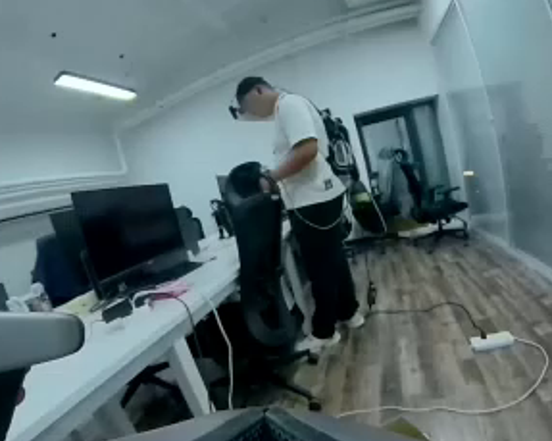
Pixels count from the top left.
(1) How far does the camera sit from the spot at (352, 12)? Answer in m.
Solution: The depth is 3.302 metres.
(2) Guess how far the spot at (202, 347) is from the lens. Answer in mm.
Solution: The spot at (202, 347) sits about 1184 millimetres away.
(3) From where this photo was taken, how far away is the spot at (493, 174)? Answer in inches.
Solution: The depth is 93.6 inches.
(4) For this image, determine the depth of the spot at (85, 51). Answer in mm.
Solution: It's 2960 millimetres away.
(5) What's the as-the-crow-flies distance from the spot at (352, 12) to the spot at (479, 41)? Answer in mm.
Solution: roughly 1880 millimetres
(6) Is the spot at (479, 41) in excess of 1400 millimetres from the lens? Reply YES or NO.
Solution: YES.
